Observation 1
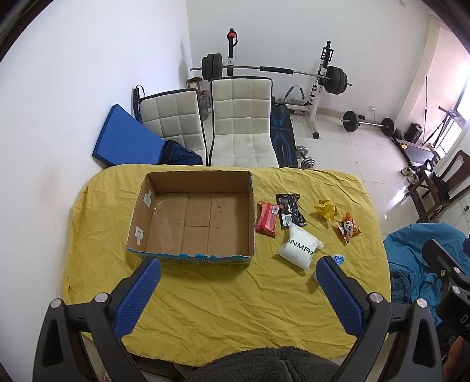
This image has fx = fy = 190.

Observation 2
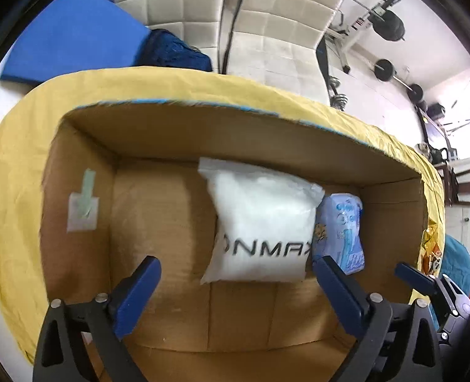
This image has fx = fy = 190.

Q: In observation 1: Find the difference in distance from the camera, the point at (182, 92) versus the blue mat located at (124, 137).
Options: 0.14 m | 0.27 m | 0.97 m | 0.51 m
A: 0.14 m
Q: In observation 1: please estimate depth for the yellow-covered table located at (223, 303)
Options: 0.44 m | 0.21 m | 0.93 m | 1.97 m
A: 0.44 m
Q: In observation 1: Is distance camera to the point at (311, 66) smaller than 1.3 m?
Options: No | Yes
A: No
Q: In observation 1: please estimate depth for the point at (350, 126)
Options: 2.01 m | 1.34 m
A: 2.01 m
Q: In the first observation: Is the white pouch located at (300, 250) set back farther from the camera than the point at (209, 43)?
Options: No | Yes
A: No
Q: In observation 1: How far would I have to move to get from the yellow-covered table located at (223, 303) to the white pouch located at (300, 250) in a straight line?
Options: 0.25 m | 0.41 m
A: 0.25 m
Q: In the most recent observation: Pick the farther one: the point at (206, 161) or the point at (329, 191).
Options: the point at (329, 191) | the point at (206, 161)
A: the point at (329, 191)
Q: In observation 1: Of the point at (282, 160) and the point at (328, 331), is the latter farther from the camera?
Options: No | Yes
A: No
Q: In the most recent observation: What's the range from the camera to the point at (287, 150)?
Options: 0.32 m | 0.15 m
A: 0.15 m
